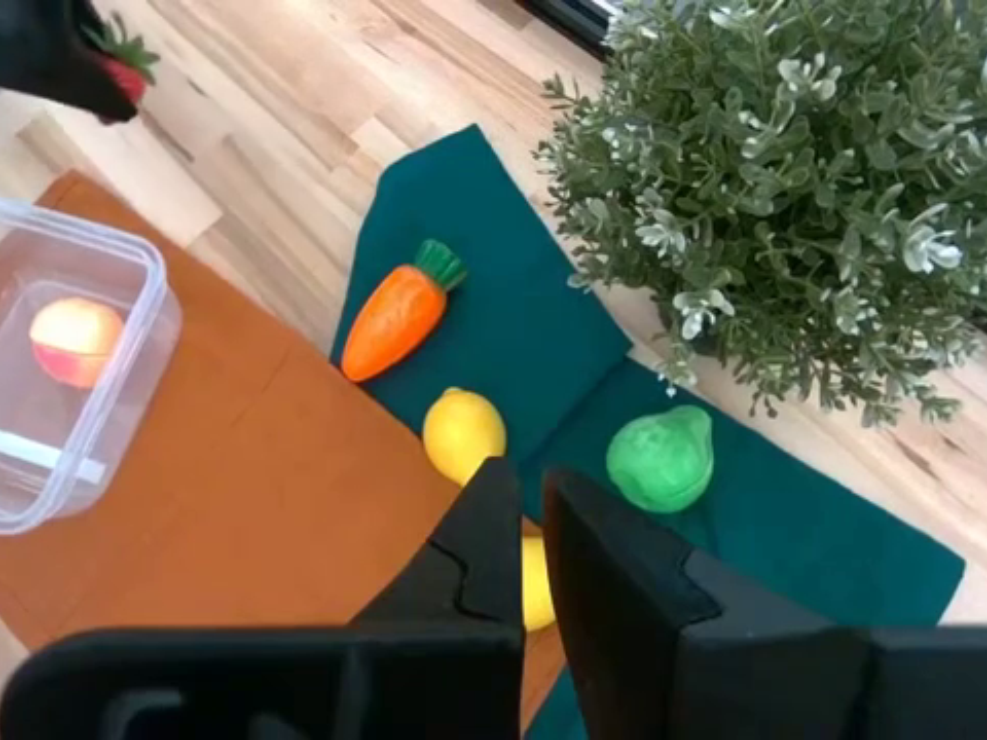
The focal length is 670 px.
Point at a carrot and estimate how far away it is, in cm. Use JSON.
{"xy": [395, 313], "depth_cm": 37.1}
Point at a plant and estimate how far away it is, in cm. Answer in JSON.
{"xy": [829, 183], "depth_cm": 20.7}
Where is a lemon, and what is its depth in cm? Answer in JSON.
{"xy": [463, 434], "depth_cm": 34.4}
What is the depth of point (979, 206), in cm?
20.8
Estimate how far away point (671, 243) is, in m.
0.227
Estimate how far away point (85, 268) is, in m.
0.415
